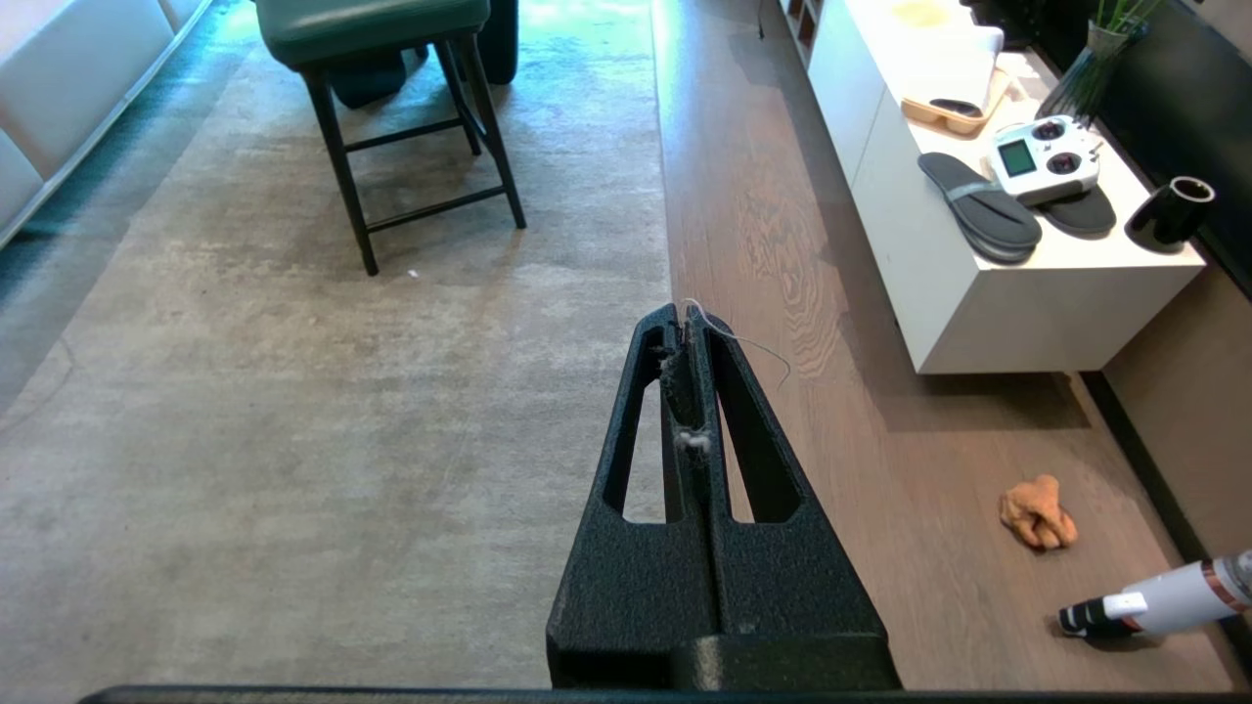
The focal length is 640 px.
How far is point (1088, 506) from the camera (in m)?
1.225
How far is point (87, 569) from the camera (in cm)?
116.0
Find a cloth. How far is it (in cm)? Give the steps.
Location: (1038, 513)
Edges: (1022, 482), (1048, 549)
Span in pixels = sqrt((1048 - 1022)^2 + (549 - 482)^2) = 72 px
Physical span ≈ 12.4 cm
Distance from the camera = focal length * physical span / span in pixels = 640 * 12.4 / 72 = 110.2 cm
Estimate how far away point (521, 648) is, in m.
1.073
